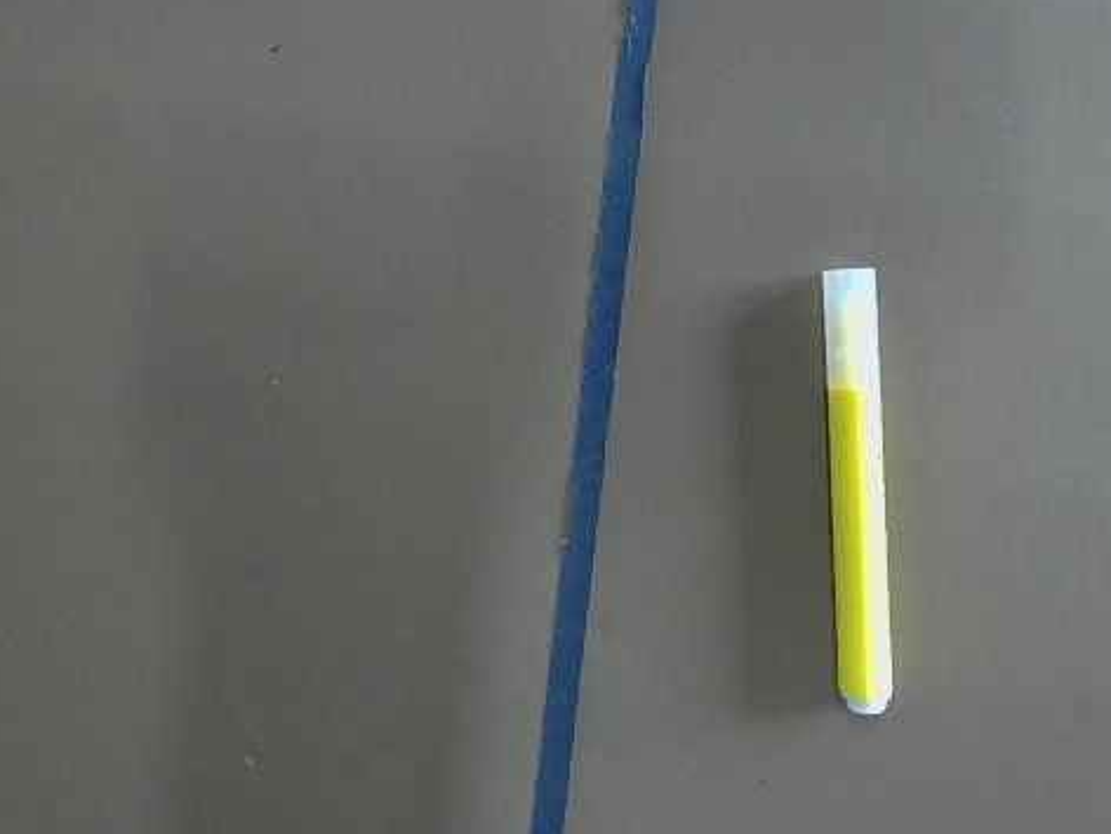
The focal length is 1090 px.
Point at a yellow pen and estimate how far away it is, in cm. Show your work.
Location: (855, 491)
Edges: (847, 270), (866, 715)
Apparent size = sqrt((866 - 847)^2 + (715 - 270)^2) = 445 px
True size ≈ 13.4 cm
Distance = focal length * true size / apparent size = 1090 * 13.4 / 445 = 32.8 cm
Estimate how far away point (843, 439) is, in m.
0.33
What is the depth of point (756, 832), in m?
0.34
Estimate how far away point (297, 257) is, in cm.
33.7
